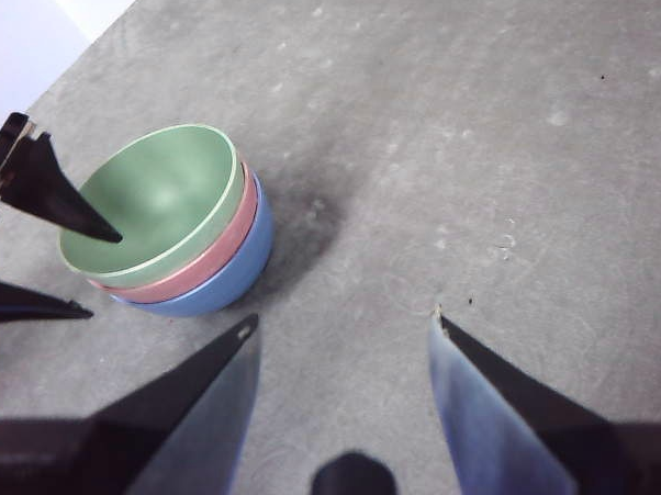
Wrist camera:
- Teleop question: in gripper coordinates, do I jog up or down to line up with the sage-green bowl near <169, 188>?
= down
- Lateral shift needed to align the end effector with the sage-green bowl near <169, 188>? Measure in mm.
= left by 157
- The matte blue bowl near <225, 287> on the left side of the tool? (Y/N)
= Y
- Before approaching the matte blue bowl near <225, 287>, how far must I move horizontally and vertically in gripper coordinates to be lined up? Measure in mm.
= left by 91 / down by 105
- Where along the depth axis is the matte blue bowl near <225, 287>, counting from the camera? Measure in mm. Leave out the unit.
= 377
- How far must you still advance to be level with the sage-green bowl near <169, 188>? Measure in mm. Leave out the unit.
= 313
